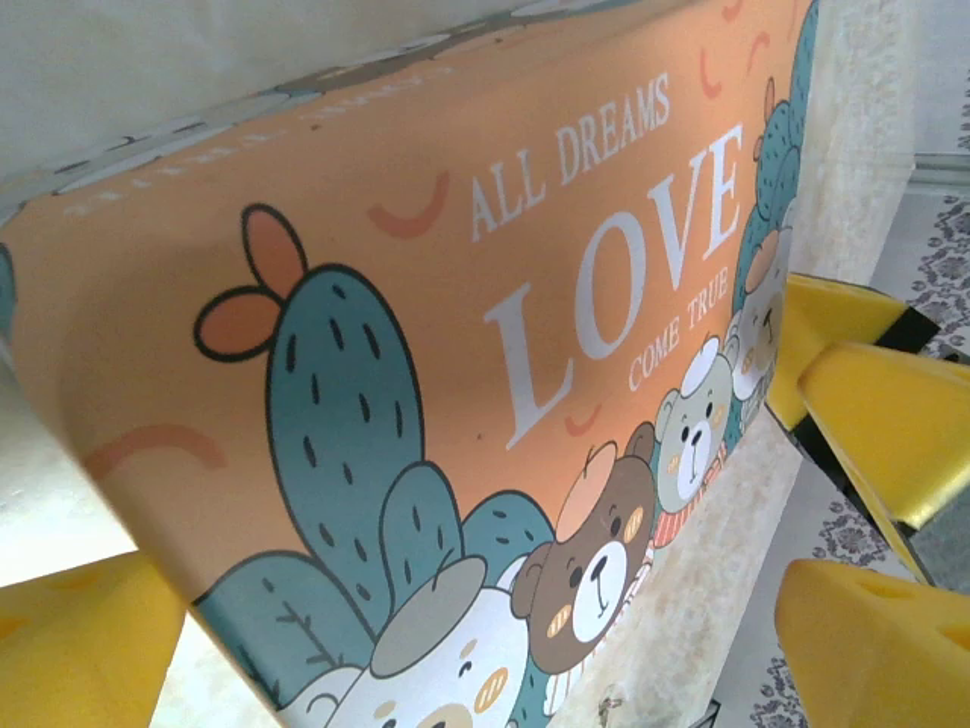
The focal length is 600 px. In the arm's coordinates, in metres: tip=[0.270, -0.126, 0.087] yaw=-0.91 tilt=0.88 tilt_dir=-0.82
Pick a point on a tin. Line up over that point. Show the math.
Tin: pixel (456, 304)
Going straight down, the gripper lands at: (472, 582)
Error right in the picture ≈ -0.001 m
Error up in the picture ≈ 0.045 m
Picture right, in the arm's axes = (cos(yaw), sin(yaw)) = (cos(-0.91), sin(-0.91)) = (0.614, -0.790)
Picture up, in the arm's axes = (-sin(yaw), cos(yaw)) = (0.790, 0.614)
Move = error right * picture right + error up * picture up = -0.001 * (0.614, -0.790) + 0.045 * (0.790, 0.614) = (0.035, 0.028) m
Goal = tip + move = (0.270, -0.126) + (0.035, 0.028) = (0.305, -0.098) m
Distance to move = sqrt(0.035^2 + 0.028^2) = 0.045 m
Already lined up (within 0.02 m)? 0.045 >= 0.02, so no
